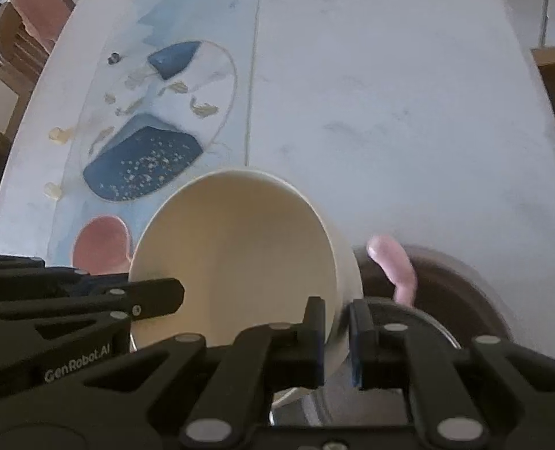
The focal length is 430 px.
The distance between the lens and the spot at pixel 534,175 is 31.4 cm.
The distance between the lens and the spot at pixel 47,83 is 69.6 cm.
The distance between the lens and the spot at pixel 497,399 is 6.7 cm.
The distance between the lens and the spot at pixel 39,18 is 113.1 cm.
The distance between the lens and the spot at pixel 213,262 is 20.3 cm.
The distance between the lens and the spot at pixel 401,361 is 9.1 cm.
